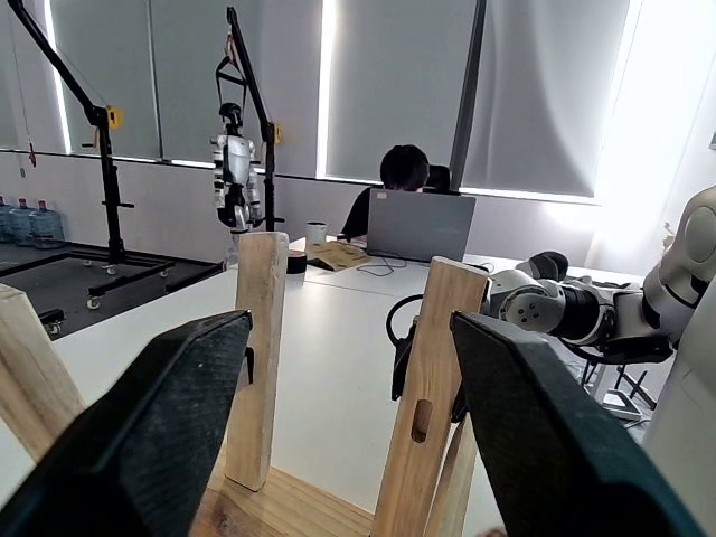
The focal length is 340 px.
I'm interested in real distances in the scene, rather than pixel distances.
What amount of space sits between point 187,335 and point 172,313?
1.853 feet

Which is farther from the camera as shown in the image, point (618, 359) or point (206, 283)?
point (206, 283)

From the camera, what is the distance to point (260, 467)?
26.8cm

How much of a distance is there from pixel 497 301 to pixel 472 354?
28.2 cm

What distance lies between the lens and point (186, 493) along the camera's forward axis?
0.213 ft

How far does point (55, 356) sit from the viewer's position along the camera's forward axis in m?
0.17

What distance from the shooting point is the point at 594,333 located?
1.189 ft

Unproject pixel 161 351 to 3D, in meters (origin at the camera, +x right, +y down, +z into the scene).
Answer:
(-0.039, 0.012, 0.068)

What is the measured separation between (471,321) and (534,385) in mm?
30

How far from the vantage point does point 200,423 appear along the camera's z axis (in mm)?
71

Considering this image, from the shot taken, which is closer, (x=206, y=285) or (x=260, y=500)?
(x=260, y=500)

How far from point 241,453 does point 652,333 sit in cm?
40.7

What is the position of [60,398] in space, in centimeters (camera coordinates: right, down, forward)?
(-15.5, 5.5, 17.6)

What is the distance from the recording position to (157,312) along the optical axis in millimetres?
564

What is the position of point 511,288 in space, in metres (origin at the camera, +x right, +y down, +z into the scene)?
(0.157, -0.004, 0.347)

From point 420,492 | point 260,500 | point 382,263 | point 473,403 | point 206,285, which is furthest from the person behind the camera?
point 382,263

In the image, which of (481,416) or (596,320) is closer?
(481,416)

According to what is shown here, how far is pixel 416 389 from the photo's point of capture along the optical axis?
183 millimetres

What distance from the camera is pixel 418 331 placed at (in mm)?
176

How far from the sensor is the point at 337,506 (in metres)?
0.27

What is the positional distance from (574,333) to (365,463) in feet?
0.85

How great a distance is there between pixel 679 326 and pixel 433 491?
30.1cm

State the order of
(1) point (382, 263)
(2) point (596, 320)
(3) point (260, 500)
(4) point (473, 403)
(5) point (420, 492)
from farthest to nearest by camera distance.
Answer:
(1) point (382, 263) > (2) point (596, 320) > (3) point (260, 500) > (5) point (420, 492) > (4) point (473, 403)
